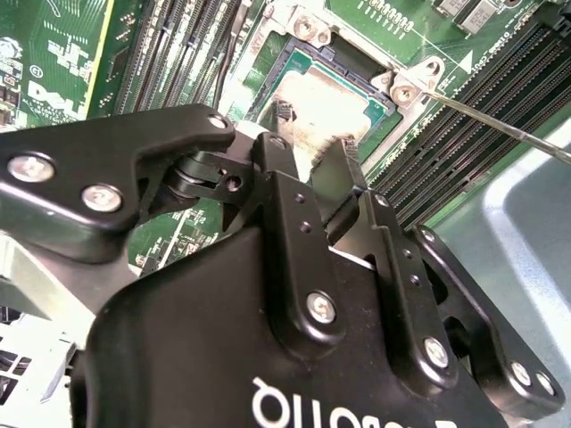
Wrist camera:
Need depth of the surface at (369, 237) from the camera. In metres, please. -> 0.112 m.
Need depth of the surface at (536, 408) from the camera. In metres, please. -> 0.084 m.
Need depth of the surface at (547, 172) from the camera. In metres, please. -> 0.152 m.
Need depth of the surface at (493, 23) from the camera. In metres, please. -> 0.126 m.
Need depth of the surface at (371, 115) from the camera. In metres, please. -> 0.148 m.
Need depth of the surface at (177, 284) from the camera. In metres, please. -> 0.063 m.
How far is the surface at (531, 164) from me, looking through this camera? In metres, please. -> 0.159 m.
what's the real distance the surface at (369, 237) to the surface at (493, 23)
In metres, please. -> 0.092 m.
